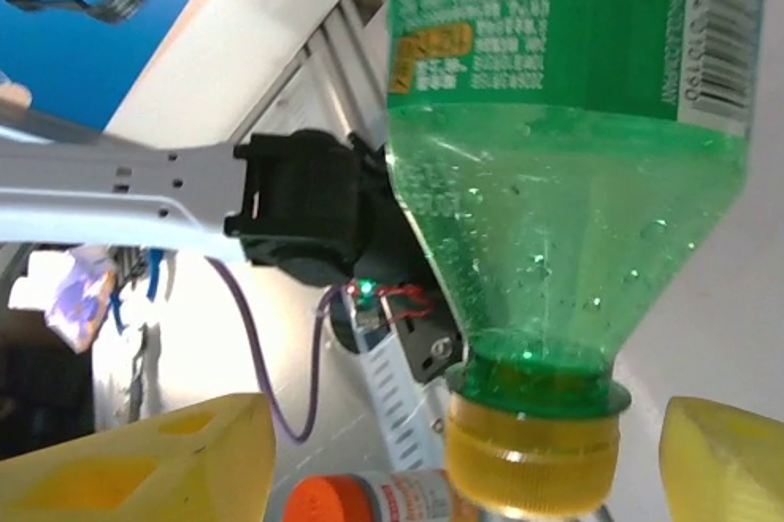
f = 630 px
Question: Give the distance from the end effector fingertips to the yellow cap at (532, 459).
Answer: 1.1 cm

